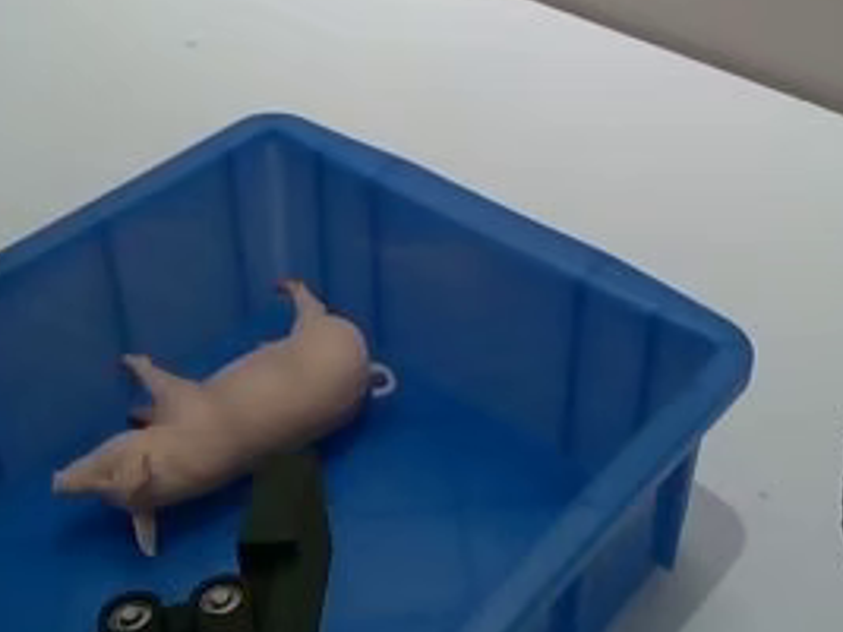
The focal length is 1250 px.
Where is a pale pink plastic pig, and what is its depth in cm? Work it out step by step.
Pixel: (298, 387)
Endpoints: (81, 495), (342, 317)
Span in the image = √((342 - 81)² + (495 - 317)²) = 316 px
Physical span ≈ 8.6 cm
Depth = focal length × physical span / span in the image = 1250 × 8.6 / 316 = 34.0 cm
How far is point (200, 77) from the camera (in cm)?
55.0
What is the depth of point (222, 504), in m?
0.349
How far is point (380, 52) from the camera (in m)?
0.573
